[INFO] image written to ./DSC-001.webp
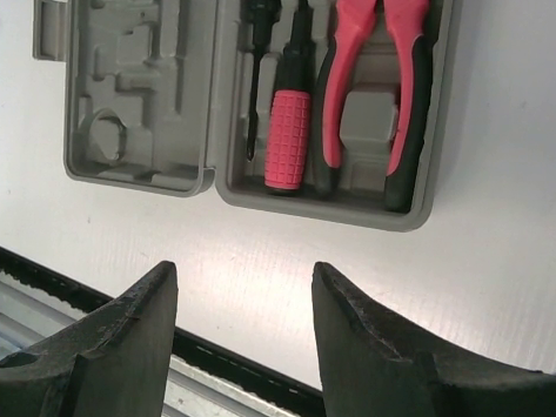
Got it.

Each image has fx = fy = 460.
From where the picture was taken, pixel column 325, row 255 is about 272 mm away.
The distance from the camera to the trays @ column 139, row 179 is 301 mm.
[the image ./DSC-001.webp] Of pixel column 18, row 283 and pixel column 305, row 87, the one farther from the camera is pixel column 18, row 283.
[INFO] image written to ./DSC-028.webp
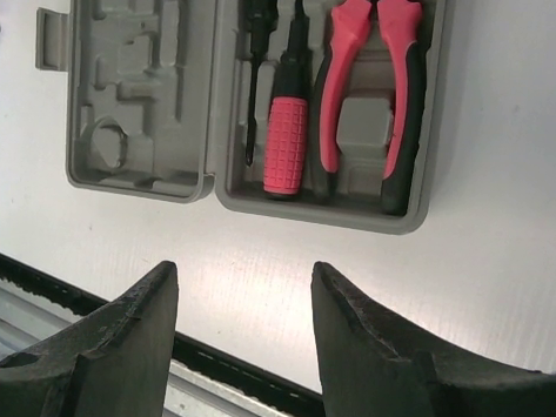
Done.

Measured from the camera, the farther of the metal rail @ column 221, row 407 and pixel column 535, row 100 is the metal rail @ column 221, row 407.
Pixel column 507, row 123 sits 231 mm from the camera.
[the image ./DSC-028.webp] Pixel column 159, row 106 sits 309 mm from the camera.
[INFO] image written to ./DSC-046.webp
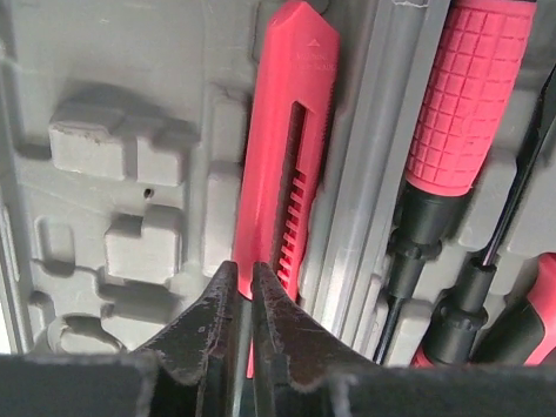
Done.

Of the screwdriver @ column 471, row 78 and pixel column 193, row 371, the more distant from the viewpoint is the screwdriver @ column 471, row 78.
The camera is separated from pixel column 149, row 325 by 179 mm.
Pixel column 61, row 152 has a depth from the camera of 142 mm.
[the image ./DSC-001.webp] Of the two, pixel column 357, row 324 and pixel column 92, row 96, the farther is pixel column 92, row 96.
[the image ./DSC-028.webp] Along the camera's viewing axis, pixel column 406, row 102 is 225 mm out.
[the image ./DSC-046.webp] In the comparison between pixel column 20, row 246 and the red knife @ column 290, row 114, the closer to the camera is the red knife @ column 290, row 114.
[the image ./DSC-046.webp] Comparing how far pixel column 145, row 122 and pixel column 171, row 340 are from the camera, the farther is pixel column 145, row 122.
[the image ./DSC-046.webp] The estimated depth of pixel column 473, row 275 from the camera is 155 mm.
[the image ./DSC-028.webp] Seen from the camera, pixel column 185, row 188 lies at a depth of 287 mm.
